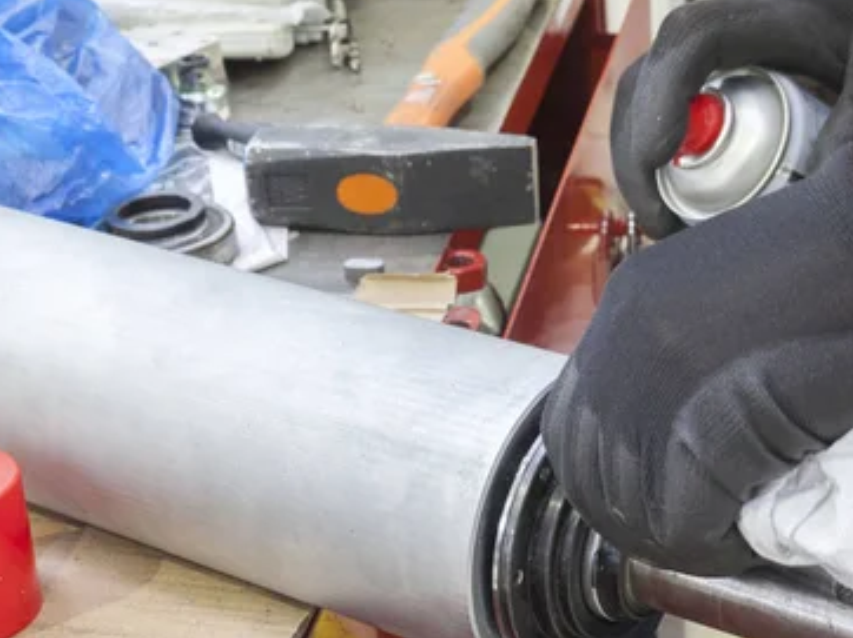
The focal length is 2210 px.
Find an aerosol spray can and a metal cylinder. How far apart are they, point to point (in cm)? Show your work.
Aerosol spray can: at (741, 142), depth ≈ 83.9 cm
Metal cylinder: at (788, 617), depth ≈ 80.3 cm
Difference across the image ≈ 17.8 cm
Depth difference = 83.9 - 80.3 = 3.6 cm
Total distance = √(difference across the image² + depth difference²) = √(17.8² + 3.6²) = 18.2 cm
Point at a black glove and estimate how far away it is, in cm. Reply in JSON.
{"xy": [736, 370], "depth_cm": 73.0}
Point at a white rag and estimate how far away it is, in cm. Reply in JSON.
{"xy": [844, 521], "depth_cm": 74.1}
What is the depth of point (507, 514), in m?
0.80
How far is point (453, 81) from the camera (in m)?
1.29
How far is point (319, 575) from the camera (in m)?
0.82
